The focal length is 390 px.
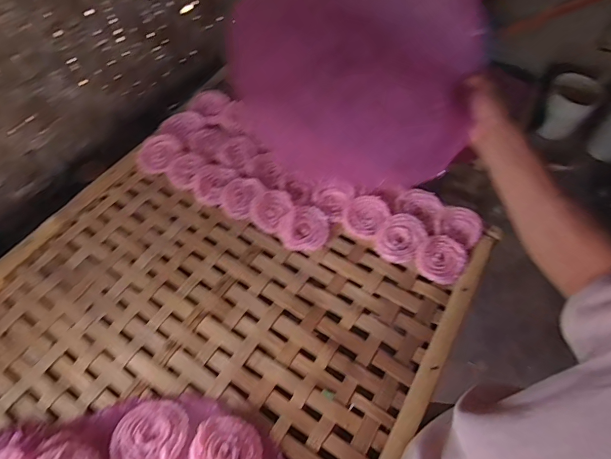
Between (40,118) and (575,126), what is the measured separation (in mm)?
1811

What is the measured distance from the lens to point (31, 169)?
721mm

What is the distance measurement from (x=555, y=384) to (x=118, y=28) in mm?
840

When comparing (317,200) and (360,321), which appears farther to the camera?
(317,200)

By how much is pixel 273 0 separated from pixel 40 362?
0.55m

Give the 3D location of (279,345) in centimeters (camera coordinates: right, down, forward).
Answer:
(-3.4, 15.3, 52.2)

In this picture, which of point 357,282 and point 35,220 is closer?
point 357,282

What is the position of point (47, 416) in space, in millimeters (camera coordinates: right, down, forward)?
(-309, 224, 473)

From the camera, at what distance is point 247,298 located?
555mm

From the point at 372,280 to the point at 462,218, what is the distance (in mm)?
172

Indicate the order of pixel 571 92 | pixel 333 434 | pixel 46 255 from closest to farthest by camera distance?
pixel 333 434 < pixel 46 255 < pixel 571 92

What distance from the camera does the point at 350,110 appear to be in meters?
0.56

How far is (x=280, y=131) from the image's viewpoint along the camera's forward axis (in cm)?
62.1

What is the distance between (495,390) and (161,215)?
52.9 centimetres

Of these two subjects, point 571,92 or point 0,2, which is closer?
point 0,2

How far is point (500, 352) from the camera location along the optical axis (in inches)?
50.84

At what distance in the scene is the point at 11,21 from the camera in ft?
1.91

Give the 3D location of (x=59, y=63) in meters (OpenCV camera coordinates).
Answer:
(-0.420, -0.284, 0.675)

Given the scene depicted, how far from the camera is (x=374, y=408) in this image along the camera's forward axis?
480 mm

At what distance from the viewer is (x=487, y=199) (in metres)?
0.66

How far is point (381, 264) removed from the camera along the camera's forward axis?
581 millimetres

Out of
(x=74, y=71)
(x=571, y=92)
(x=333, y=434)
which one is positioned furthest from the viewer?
(x=571, y=92)

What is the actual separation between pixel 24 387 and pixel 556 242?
0.67 meters
